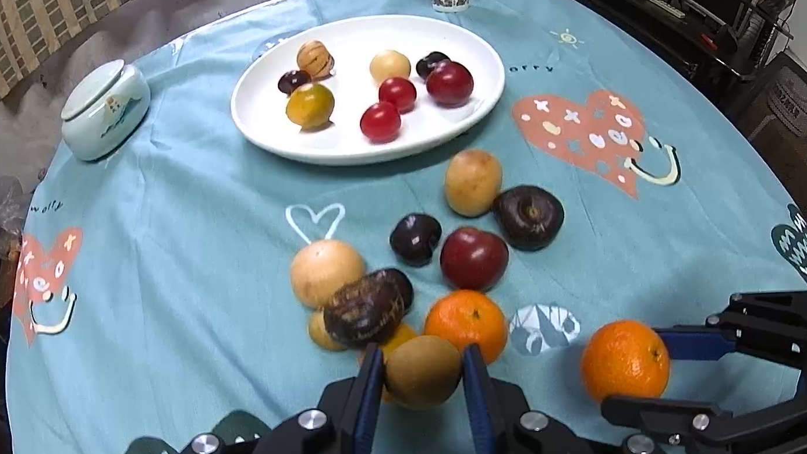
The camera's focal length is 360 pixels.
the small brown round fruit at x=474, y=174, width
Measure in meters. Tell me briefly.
About 0.038 m.
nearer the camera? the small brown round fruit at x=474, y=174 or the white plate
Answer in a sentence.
The small brown round fruit sits closer.
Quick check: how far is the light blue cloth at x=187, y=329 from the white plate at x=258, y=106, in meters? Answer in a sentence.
It comes to 0.212 m.
